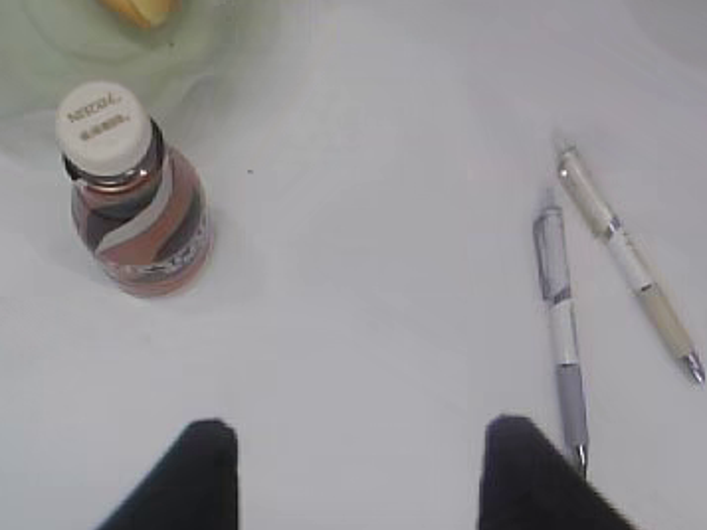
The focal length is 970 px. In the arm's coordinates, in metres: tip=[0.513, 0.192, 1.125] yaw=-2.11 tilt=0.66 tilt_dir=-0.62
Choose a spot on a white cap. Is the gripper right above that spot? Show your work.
White cap: at (100, 125)
Spot straight below the gripper: (296, 513)
Gap right in the picture ≈ -0.077 m
Gap up in the picture ≈ 0.130 m
Picture right, in the arm's axes = (cos(yaw), sin(yaw)) = (cos(-2.11), sin(-2.11)) = (-0.513, -0.858)
Picture up, in the arm's axes = (-sin(yaw), cos(yaw)) = (0.858, -0.513)
Move = gap right · picture right + gap up · picture up = -0.077 · (-0.513, -0.858) + 0.130 · (0.858, -0.513) = (0.151, -0.001) m
New position = tip + move = (0.513, 0.192) + (0.151, -0.001) = (0.664, 0.191) m
Distance to move = √(0.151² + (-0.001)²) = 0.151 m
Lined up (within 0.02 m)? 0.151 ≥ 0.02, so no
